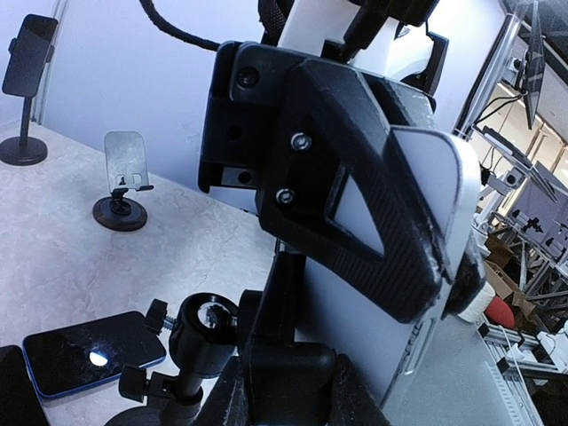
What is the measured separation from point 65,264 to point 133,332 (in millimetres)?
136

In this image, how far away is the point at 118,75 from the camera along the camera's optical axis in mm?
618

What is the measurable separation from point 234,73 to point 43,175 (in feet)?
1.81

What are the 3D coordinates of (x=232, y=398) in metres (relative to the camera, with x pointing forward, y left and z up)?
(0.070, 0.013, -0.047)

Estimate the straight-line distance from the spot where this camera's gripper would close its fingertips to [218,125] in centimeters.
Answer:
8.7

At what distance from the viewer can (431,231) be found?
61mm

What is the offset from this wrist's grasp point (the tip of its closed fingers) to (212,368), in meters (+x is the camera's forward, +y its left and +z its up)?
(0.069, 0.043, -0.039)

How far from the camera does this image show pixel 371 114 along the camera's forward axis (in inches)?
3.12

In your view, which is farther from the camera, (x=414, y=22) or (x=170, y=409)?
(x=170, y=409)

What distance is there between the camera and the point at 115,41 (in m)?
0.58

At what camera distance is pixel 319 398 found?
0.08 m

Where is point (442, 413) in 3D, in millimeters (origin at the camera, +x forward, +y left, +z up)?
(354, -231, -292)

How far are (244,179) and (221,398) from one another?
8.8cm

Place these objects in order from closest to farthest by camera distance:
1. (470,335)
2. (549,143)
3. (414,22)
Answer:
(414,22) < (470,335) < (549,143)

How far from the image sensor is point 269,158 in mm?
111

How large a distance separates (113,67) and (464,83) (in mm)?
815

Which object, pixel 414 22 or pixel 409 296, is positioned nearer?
pixel 409 296

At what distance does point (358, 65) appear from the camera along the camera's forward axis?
0.12 m

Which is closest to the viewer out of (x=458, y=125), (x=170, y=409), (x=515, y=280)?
(x=170, y=409)

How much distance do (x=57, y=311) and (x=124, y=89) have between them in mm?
554

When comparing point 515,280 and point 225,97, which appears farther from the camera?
point 515,280

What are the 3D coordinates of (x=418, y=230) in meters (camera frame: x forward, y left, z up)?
(0.061, -0.027, -0.003)

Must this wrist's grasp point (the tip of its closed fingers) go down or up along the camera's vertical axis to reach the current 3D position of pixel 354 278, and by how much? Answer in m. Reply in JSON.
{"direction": "up", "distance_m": 0.034}

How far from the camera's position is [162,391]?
0.549ft

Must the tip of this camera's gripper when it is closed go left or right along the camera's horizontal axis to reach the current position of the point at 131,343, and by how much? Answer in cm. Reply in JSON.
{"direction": "left", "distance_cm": 16.1}

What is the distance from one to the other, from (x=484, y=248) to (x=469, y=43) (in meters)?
0.91

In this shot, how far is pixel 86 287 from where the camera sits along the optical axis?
0.32 metres
